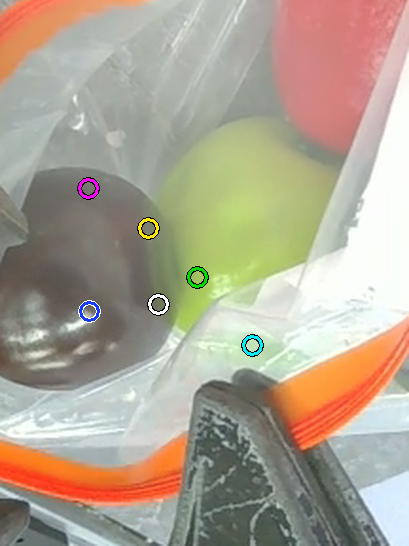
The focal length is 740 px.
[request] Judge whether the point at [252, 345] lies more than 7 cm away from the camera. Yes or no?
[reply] Yes.
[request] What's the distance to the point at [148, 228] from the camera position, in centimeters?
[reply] 20.8 cm.
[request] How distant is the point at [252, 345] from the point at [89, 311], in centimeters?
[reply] 7.1 cm.
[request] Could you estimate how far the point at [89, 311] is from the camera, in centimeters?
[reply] 19.3 cm.
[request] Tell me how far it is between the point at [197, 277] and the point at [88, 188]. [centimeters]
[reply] 4.0 cm.
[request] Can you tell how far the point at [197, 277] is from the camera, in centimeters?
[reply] 21.7 cm.
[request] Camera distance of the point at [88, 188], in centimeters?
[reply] 20.4 cm.
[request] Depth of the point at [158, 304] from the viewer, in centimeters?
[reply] 20.7 cm.
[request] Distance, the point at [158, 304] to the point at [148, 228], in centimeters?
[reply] 2.1 cm.
